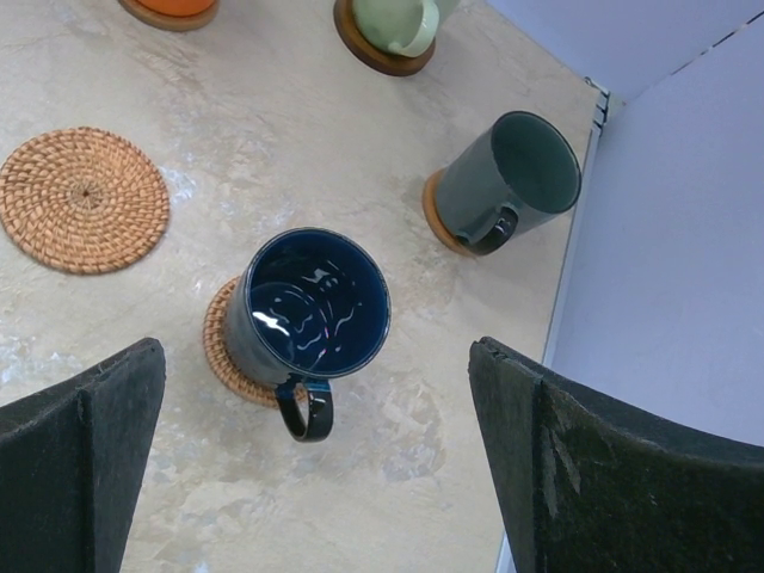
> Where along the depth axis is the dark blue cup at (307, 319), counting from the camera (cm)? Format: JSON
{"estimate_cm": 37.3}
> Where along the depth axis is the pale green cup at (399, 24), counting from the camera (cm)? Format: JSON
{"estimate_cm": 45.4}
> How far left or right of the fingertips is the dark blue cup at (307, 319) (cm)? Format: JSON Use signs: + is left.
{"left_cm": 0.9}
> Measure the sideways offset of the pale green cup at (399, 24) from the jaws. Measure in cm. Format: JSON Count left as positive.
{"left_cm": -7.0}
